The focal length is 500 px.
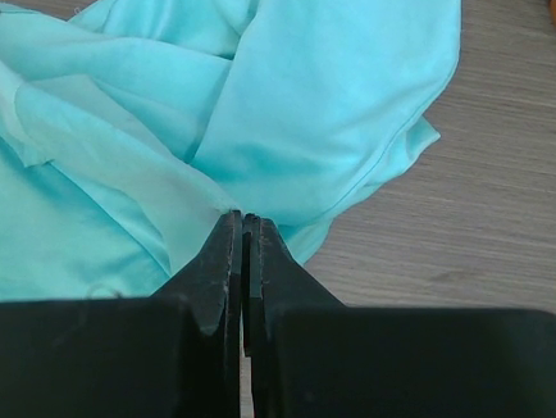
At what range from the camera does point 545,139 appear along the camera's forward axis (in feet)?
1.216

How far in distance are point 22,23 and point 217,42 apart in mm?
121

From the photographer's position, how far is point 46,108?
212mm

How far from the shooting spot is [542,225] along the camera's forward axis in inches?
14.37

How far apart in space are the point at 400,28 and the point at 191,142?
0.146m

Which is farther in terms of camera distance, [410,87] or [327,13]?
[327,13]

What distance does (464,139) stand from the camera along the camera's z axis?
36.3cm

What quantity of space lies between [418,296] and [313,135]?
0.137m

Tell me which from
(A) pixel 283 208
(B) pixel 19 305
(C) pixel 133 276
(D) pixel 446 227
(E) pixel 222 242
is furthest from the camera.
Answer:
(D) pixel 446 227

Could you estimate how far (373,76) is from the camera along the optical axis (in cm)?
30.2

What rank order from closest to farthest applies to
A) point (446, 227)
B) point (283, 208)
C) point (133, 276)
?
point (283, 208), point (133, 276), point (446, 227)

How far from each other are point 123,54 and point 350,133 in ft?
0.480

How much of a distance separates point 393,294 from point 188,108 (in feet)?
0.603

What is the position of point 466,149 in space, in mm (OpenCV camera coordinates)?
(135, -43, 362)

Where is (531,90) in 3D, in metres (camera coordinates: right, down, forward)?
(0.188, -0.088, 0.372)

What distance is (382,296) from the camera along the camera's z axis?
0.346 m

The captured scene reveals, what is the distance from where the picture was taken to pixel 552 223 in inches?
14.41

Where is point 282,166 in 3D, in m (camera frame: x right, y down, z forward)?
(0.002, -0.025, 0.292)

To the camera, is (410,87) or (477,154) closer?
(410,87)

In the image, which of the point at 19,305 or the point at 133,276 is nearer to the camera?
the point at 19,305

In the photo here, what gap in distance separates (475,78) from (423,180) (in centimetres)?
8.8

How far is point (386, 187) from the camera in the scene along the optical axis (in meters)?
0.352

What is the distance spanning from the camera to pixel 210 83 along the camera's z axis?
31.0 centimetres
